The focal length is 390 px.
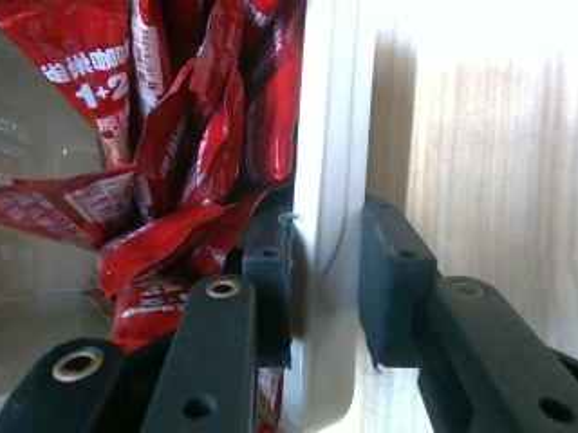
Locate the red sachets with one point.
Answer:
(201,172)

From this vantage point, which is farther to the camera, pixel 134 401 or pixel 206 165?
pixel 206 165

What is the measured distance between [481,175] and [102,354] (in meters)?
0.110

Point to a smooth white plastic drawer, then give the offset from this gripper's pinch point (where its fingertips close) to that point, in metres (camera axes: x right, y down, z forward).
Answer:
[327,181], offset (0.000, -0.016, -0.024)

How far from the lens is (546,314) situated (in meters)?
0.105

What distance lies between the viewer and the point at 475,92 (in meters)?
0.120

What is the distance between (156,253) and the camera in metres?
0.098

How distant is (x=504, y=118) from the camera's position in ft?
0.372

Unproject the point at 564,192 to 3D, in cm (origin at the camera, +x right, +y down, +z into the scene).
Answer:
(7.2, -0.6, 10.2)

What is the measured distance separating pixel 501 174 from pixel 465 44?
43 millimetres

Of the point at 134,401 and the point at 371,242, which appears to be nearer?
the point at 134,401

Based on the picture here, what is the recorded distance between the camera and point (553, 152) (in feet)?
0.342

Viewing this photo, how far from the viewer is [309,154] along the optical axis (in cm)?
9.0

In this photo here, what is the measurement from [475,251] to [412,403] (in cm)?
5.3

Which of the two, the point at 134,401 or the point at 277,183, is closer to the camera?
the point at 134,401

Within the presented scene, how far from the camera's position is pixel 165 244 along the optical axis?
9.8cm

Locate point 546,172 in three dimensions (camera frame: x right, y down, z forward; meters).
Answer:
(0.069, -0.012, 0.105)

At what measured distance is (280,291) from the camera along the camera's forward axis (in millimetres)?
78

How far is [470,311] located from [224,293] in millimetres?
43
